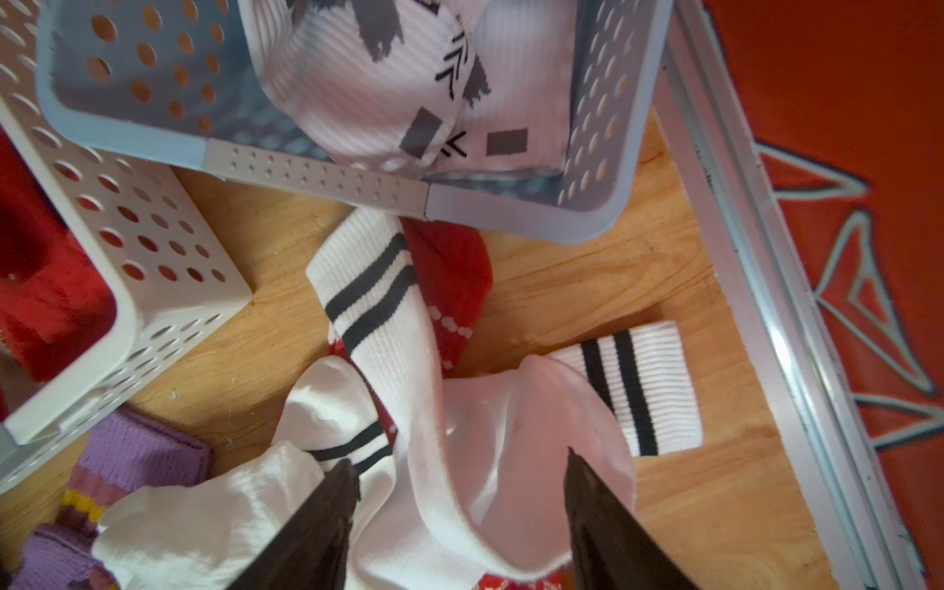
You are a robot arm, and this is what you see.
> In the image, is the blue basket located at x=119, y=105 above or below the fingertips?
above
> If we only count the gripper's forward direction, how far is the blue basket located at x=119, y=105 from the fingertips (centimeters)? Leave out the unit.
9.0
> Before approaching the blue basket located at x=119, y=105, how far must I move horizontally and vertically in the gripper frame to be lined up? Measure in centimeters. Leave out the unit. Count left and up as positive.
(14.4, 9.0)
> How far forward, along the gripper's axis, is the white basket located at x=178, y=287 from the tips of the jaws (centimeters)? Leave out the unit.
6.6
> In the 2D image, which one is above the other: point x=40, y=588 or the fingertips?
the fingertips
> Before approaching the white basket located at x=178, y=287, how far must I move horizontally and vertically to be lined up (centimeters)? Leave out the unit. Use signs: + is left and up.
(12.5, 2.3)
